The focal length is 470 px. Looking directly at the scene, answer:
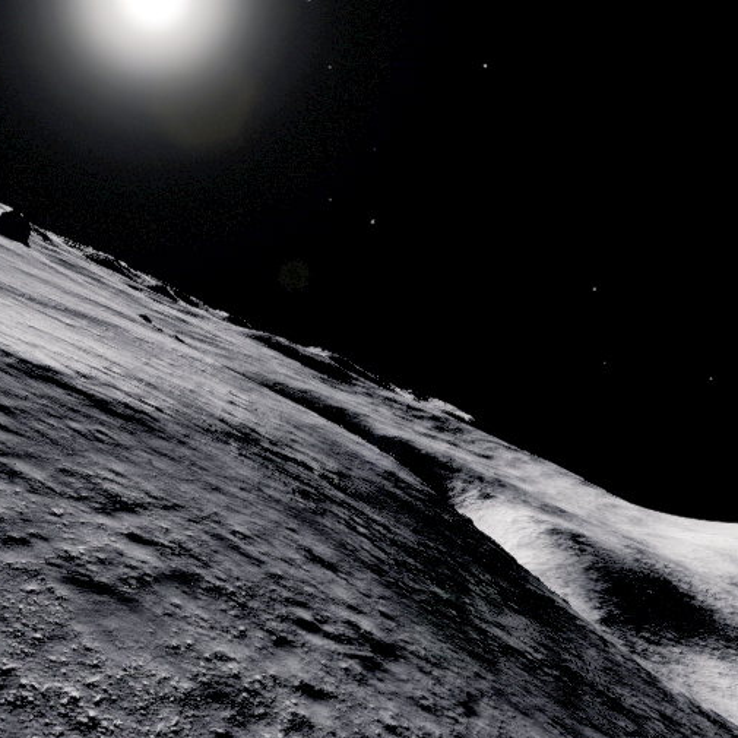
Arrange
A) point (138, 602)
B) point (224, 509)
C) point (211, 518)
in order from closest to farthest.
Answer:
1. point (138, 602)
2. point (211, 518)
3. point (224, 509)

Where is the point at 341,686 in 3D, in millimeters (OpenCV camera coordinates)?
(-555, 5690, 8611)

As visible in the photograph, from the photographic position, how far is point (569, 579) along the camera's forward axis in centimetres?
7895

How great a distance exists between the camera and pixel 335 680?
866 centimetres

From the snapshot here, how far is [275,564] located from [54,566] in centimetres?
550

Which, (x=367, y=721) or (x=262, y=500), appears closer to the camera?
(x=367, y=721)

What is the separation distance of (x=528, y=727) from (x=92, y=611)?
11360mm

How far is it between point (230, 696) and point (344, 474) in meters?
18.8

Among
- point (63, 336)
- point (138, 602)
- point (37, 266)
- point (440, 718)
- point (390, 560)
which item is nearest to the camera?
point (138, 602)

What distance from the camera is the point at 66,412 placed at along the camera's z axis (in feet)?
40.2

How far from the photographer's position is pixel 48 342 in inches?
730

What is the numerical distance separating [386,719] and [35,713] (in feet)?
19.7

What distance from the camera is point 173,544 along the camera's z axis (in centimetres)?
934

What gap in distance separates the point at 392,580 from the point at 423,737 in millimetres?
6790

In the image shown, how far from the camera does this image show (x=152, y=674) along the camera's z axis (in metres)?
6.12

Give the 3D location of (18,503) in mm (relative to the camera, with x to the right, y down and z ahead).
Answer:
(-6040, 2312, 7625)

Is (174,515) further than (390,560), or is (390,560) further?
(390,560)

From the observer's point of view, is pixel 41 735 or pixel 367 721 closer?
pixel 41 735

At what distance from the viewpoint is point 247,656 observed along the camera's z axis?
7685 mm

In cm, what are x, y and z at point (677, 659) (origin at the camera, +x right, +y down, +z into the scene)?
(4011, 3826, 6689)

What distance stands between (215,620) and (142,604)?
1369 millimetres

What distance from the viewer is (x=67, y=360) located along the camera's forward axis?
17278 millimetres

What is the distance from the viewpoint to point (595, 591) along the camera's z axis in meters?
77.6
